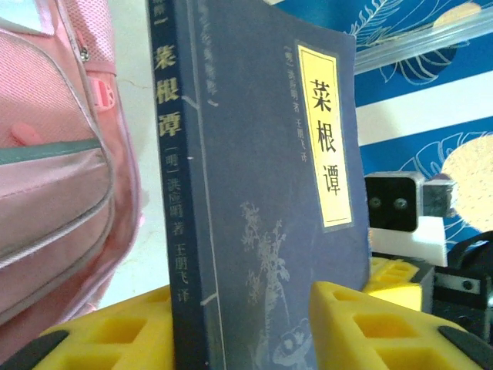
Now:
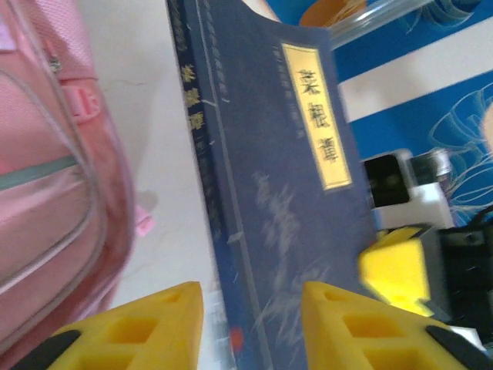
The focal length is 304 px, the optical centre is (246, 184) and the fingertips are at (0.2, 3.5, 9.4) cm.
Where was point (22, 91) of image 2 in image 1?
[57, 72]
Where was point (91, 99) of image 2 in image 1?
[108, 92]
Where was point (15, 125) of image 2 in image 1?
[49, 102]
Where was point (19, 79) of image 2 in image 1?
[56, 62]
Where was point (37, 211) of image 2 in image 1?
[64, 184]
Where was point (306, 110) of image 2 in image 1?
[315, 129]
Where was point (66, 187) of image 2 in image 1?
[90, 166]
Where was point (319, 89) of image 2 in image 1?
[330, 106]
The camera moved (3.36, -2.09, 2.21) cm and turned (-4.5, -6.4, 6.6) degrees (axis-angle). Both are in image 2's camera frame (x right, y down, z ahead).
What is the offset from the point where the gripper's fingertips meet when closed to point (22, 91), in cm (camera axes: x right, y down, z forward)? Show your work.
Match in image 1: (57, 72)
Lens distortion: small
With the camera's turn undone = (57, 72) rotated by (4.5, 6.4, -6.6) degrees = (84, 72)
Disparity in x = 84 - 22 = 62 px
Pixels from centre = 84 - 246 = -162 px
Depth = (focal length * move right - pixels from centre * move ahead) / disparity = (304 * 3.36 - (-162) * 2.21) / 62 = (1021.44 - (-358.02)) / 62 = 1379.46 / 62 = 22.2 cm
Right of the camera ~ -16.6 cm
Down from the camera ~ -6.9 cm
Offset = (right, down, depth) - fingertips = (-16.6, -6.9, 22.2) - (0.2, 3.5, 9.4) = (-16.8, -10.4, 12.8) cm
Between the fingers? no
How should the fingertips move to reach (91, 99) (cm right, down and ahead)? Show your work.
Match in image 1: (108, 92)
Lens distortion: small
With the camera's turn undone = (108, 92) rotated by (4.5, 6.4, -6.6) degrees = (134, 85)
Disparity in x = 134 - 91 = 43 px
Pixels from centre = 134 - 246 = -112 px
Depth = (focal length * move right - pixels from centre * move ahead) / disparity = (304 * 3.36 - (-112) * 2.21) / 43 = (1021.44 - (-247.52)) / 43 = 1268.96 / 43 = 29.5 cm
Right of the camera ~ -15.3 cm
Down from the camera ~ -8.4 cm
Offset = (right, down, depth) - fingertips = (-15.3, -8.4, 29.5) - (0.2, 3.5, 9.4) = (-15.5, -11.9, 20.1) cm
Between the fingers? no
